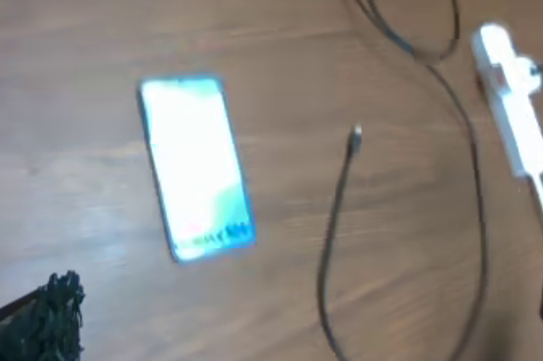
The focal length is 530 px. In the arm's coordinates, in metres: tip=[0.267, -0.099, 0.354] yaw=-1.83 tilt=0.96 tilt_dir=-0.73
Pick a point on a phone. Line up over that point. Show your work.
Phone: at (206, 208)
Spot straight below the gripper: (56, 317)
Gap right in the picture ≈ 0.103 m
Gap up in the picture ≈ 0.094 m
Picture right, in the arm's axes = (cos(yaw), sin(yaw)) = (cos(-1.83), sin(-1.83)) = (-0.256, -0.967)
Picture up, in the arm's axes = (-sin(yaw), cos(yaw)) = (0.967, -0.256)
Move = gap right × picture right + gap up × picture up = 0.103 × (-0.256, -0.967) + 0.094 × (0.967, -0.256) = (0.065, -0.124) m
New position = tip + move = (0.267, -0.099) + (0.065, -0.124) = (0.332, -0.223) m
Length of the move = √(0.065² + (-0.124)²) = 0.140 m
Lined up before the move (within 0.02 m)? 0.140 ≥ 0.02, so no
